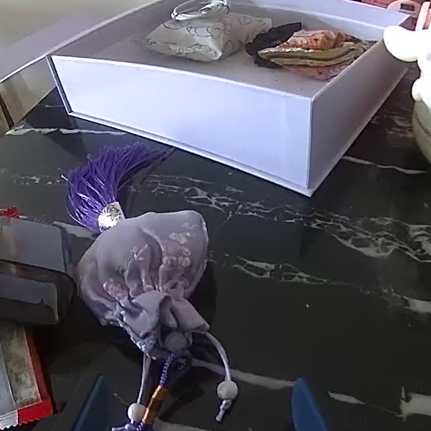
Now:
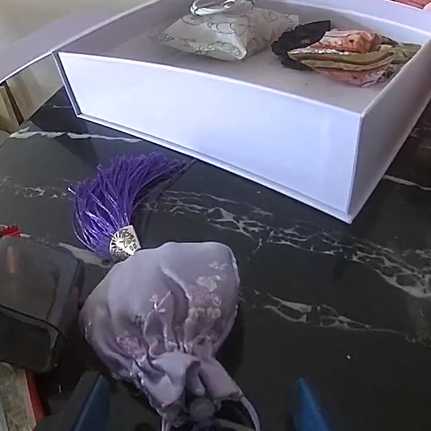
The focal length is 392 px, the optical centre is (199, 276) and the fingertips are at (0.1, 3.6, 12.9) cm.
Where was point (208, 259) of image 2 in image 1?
[181, 221]
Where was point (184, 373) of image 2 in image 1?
[158, 306]
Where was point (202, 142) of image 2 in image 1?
[181, 132]
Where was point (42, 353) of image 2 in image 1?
[47, 308]
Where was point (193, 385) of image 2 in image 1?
[166, 318]
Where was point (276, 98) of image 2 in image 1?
[240, 90]
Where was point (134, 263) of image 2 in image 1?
[118, 228]
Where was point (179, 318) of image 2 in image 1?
[155, 266]
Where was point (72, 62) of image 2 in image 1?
[64, 64]
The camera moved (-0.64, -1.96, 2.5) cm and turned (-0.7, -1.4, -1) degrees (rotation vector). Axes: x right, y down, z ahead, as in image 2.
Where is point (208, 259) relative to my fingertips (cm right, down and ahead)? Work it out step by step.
Match in image 1: (181, 221)
Lens distortion: small
With the camera's turn undone = (181, 221) rotated by (0.7, 1.4, 1) degrees = (192, 216)
Parallax in y = 216 - 259 = -43 px
Pixels from centre = 216 - 276 = -60 px
Depth = (focal length * move down - pixels from centre * move ahead) / parallax = (392 * (-1.96) - (-60) * 2.5) / (-43) = (-768.32 - (-150)) / (-43) = -618.32 / (-43) = 14.4 cm
Right of the camera = (x - centre x) * depth / focal length = (208 - 199) * 14.4 / 392 = 0.3 cm
Down from the camera = (y - centre y) * depth / focal length = (259 - 276) * 14.4 / 392 = -0.6 cm
From the fingertips = (right, down, depth) - fingertips = (0.3, -0.6, 14.4) - (0.1, 3.6, 12.9) = (0.2, -4.2, 1.5) cm
Between the fingers? no
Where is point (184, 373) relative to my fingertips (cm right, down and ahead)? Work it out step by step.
Match in image 1: (158, 306)
Lens distortion: small
With the camera's turn undone = (158, 306) rotated by (0.7, 1.4, 1) degrees = (167, 300)
Parallax in y = 300 - 373 = -73 px
Pixels from centre = 300 - 276 = 24 px
Depth = (focal length * move down - pixels from centre * move ahead) / parallax = (392 * (-1.96) - 24 * 2.5) / (-73) = (-768.32 - 60) / (-73) = -828.32 / (-73) = 11.3 cm
Right of the camera = (x - centre x) * depth / focal length = (184 - 199) * 11.3 / 392 = -0.4 cm
Down from the camera = (y - centre y) * depth / focal length = (373 - 276) * 11.3 / 392 = 2.8 cm
From the fingertips = (right, down, depth) - fingertips = (-0.4, 2.8, 11.3) - (0.1, 3.6, 12.9) = (-0.5, -0.8, -1.6) cm
Between the fingers? maybe
